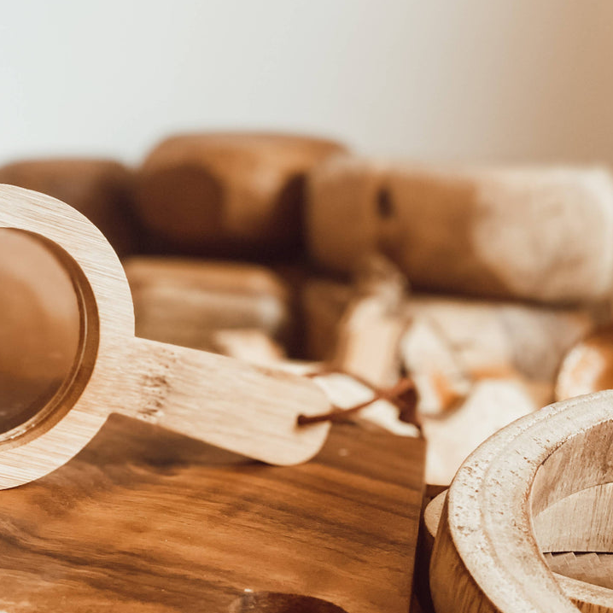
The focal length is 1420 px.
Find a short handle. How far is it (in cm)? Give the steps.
Pixel: (224, 400)
Edge pixels: (128, 374), (327, 431)
Size in pixels = sqrt((327 - 128)^2 + (431 - 374)^2) = 207 px
Physical size: about 5.8 cm
Depth = focal length * physical size / size in pixels = 1420 * 5.8 / 207 = 39.8 cm
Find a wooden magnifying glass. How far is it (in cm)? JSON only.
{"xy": [37, 353], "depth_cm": 42.2}
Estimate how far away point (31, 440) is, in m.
0.380
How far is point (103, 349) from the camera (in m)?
0.383
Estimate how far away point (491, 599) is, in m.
0.298
